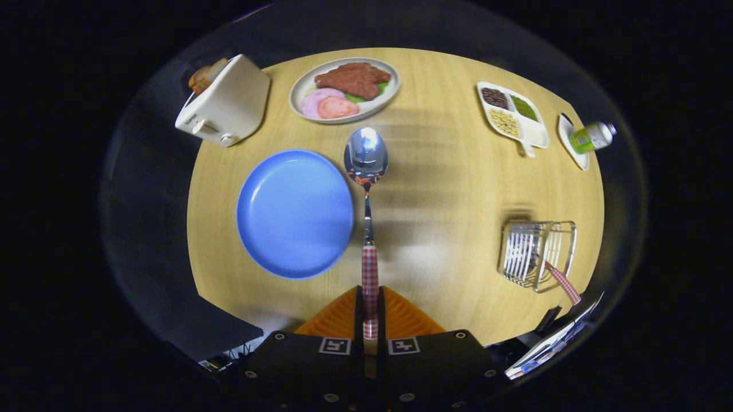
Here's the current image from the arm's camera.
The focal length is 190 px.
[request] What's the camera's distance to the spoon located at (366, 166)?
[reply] 0.146 metres
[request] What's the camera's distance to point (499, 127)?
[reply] 0.231 metres
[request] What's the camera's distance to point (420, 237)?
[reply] 0.251 metres
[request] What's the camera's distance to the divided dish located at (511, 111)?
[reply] 0.228 metres
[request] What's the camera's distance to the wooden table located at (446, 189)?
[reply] 0.249 metres
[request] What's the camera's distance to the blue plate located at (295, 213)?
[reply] 0.266 metres
